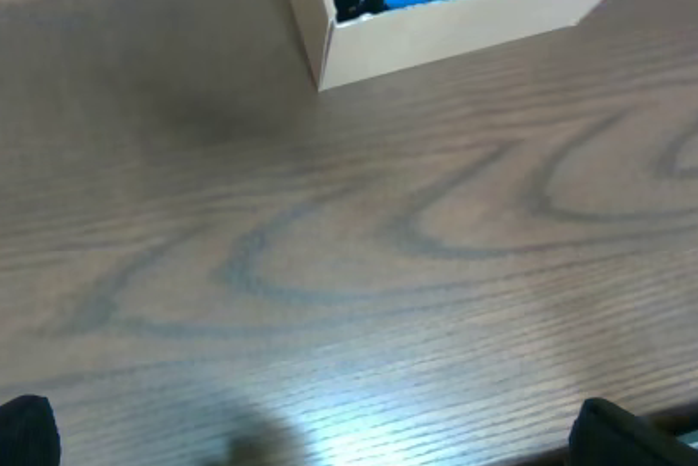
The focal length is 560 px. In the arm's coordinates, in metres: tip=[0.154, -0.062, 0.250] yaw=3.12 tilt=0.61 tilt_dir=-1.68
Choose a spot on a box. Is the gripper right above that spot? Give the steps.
Box: at (385, 42)
Spot straight below the gripper: (282, 345)
Gap right in the image ≈ 0.054 m
Gap up in the image ≈ 0.169 m
Image right, in the arm's axes = (cos(yaw), sin(yaw)) = (cos(3.12), sin(3.12)) = (-1.000, 0.022)
Image up, in the arm's axes = (-sin(yaw), cos(yaw)) = (-0.022, -1.000)
Move = gap right * image right + gap up * image up = 0.054 * (-1.000, 0.022) + 0.169 * (-0.022, -1.000) = (-0.058, -0.168) m
Target = tip + move = (0.154, -0.062) + (-0.058, -0.168) = (0.096, -0.230) m
Distance to move = sqrt((-0.058)^2 + (-0.168)^2) = 0.178 m
Lined up (within 0.02 m)? 0.178 >= 0.02, so no
